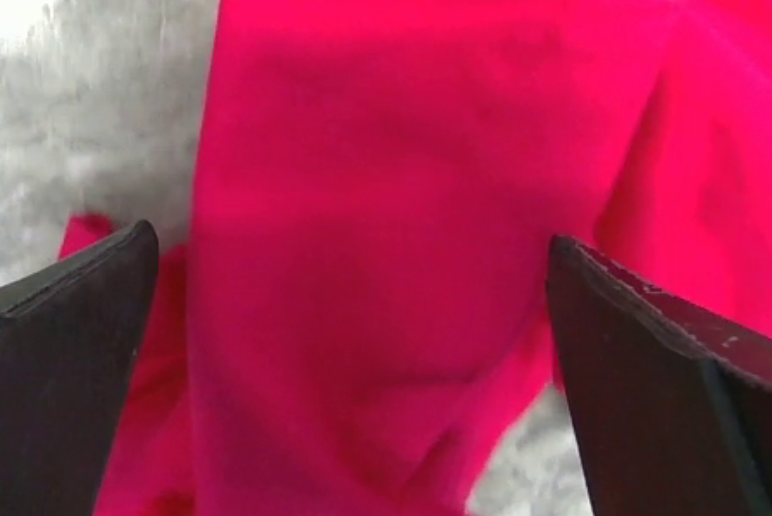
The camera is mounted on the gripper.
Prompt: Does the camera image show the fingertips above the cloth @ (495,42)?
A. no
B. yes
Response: A

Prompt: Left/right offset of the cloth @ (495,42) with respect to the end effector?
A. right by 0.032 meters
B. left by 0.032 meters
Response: A

